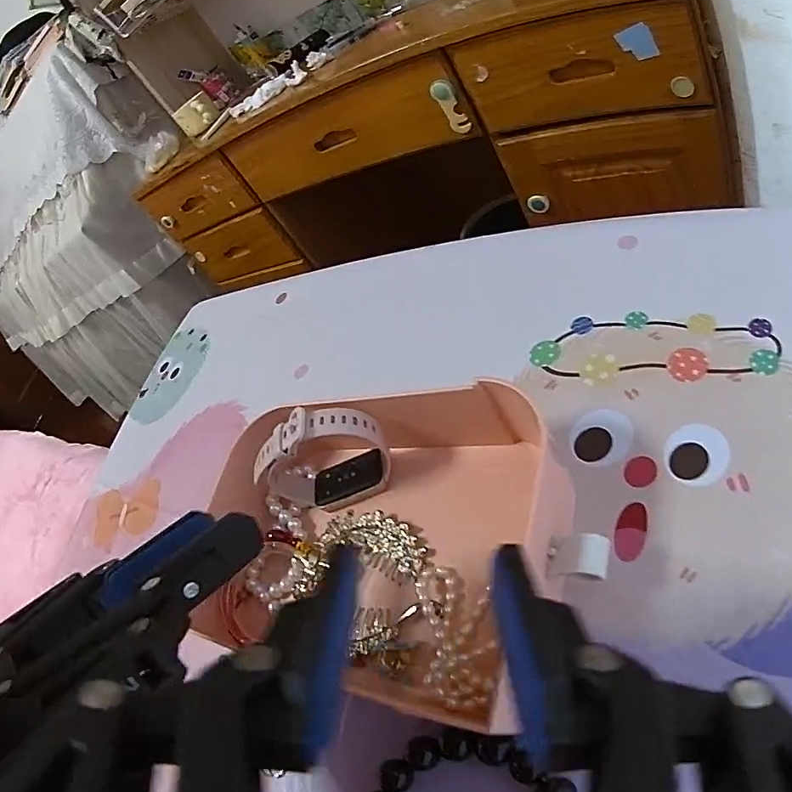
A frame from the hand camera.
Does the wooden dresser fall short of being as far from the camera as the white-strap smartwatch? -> no
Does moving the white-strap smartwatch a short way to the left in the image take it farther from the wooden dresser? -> yes
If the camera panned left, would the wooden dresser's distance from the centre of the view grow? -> yes
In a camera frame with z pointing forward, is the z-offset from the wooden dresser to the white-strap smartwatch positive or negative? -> negative
